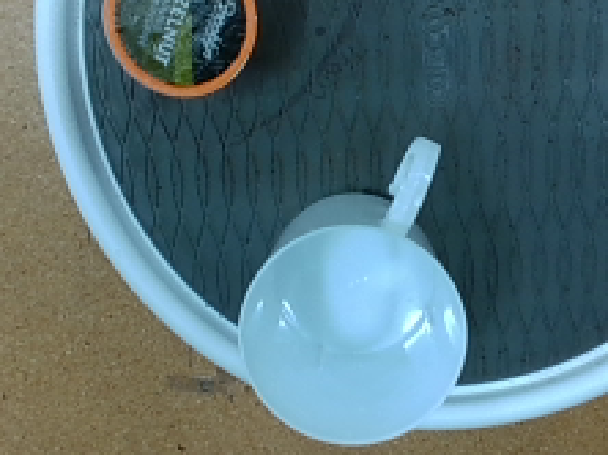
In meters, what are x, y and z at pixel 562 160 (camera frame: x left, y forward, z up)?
(-0.102, 0.327, 0.026)

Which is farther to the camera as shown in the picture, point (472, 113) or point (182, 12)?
point (472, 113)

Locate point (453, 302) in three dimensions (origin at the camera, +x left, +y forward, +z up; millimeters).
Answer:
(-47, 261, -24)

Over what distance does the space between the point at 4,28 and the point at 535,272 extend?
34.4 cm

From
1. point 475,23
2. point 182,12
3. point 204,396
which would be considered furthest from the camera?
point 204,396

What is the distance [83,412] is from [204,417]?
79mm

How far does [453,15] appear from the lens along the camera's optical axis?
31.6 centimetres

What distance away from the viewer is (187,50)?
0.283 meters

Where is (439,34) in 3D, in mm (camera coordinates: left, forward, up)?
(-52, 319, 74)

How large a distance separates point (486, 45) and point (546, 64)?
2.4 cm

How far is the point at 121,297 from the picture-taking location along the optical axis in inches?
21.33

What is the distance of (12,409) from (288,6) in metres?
0.370

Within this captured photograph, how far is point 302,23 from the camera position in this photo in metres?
0.321

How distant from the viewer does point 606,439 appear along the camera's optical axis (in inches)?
21.53

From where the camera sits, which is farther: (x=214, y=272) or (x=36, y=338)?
(x=36, y=338)

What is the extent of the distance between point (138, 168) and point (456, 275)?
0.444 ft

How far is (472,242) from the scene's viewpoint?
0.337 metres

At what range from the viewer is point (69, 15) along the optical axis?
0.320 meters

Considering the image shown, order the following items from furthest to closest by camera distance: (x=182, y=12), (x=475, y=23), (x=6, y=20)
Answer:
1. (x=6, y=20)
2. (x=475, y=23)
3. (x=182, y=12)

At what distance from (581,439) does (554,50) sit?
323mm

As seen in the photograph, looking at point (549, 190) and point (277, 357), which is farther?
point (549, 190)

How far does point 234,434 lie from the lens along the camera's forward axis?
0.562 metres

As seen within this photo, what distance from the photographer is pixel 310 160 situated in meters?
0.334
